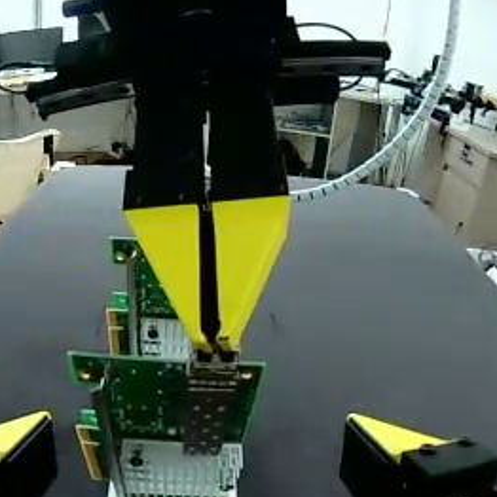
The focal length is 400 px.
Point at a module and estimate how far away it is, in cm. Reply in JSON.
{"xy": [164, 427], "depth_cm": 14.1}
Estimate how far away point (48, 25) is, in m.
2.654
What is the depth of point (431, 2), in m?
2.110
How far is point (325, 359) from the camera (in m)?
0.335
